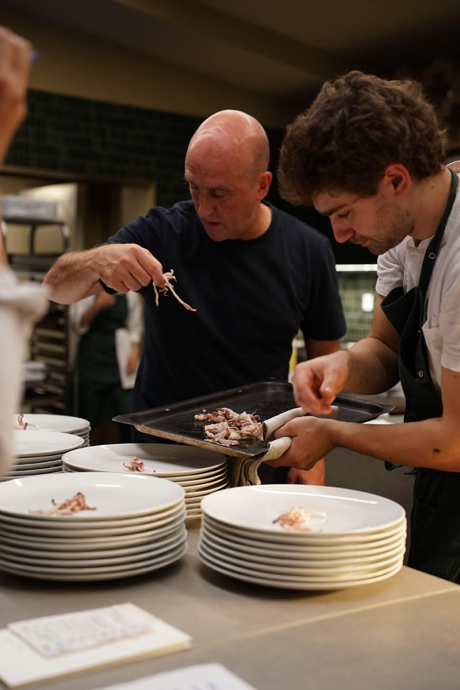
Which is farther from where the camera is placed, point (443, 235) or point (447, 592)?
point (443, 235)

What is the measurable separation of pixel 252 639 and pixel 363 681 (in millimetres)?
162

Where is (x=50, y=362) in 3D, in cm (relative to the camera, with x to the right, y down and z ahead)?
(-144, 14, 585)

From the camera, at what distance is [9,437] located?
0.73 meters

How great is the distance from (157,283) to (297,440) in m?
0.55

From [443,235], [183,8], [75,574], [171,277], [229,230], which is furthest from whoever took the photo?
[183,8]

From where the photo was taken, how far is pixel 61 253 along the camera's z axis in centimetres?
566

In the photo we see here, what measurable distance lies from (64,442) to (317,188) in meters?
0.85

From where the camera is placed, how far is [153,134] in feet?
21.1

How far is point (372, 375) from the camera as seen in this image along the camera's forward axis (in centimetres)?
191

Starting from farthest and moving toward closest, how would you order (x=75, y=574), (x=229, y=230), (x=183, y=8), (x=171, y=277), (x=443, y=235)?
(x=183, y=8), (x=229, y=230), (x=171, y=277), (x=443, y=235), (x=75, y=574)

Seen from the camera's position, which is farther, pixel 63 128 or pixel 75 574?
pixel 63 128

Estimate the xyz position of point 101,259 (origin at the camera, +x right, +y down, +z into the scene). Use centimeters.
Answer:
(-34, -23, 194)

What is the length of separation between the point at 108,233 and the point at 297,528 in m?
5.95

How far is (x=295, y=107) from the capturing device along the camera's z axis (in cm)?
736

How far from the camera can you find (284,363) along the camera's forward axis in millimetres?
2424

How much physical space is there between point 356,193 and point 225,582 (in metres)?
0.85

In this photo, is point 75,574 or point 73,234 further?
point 73,234

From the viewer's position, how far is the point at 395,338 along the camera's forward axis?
201cm

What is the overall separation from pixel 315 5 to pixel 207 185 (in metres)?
3.79

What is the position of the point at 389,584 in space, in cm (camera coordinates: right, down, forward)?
(26, 39, 119)

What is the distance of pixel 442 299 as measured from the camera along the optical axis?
153 centimetres

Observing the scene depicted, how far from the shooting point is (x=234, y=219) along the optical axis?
2.27 metres
